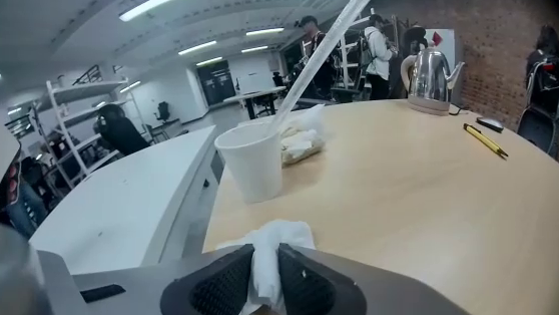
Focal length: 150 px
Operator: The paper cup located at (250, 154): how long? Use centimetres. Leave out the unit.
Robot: 9.0
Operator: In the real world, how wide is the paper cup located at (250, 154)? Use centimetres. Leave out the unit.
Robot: 5.5
